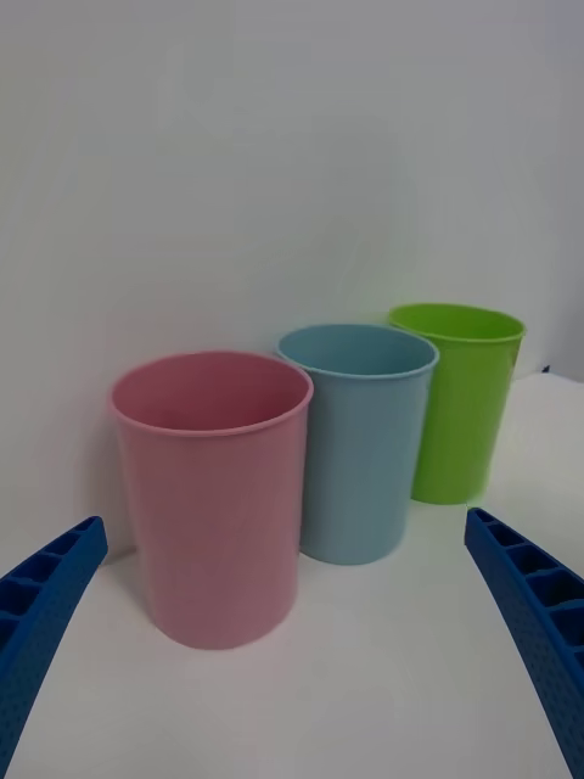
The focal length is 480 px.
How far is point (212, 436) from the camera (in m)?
0.321
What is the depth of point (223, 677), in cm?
39.7
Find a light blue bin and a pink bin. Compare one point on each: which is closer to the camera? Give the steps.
Light blue bin: pixel (358, 444), depth ≈ 44.7 cm
Pink bin: pixel (213, 498), depth ≈ 34.8 cm
Compare the depths: 34.8 < 44.7
Closer to the camera: pink bin
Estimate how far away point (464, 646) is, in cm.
42.3
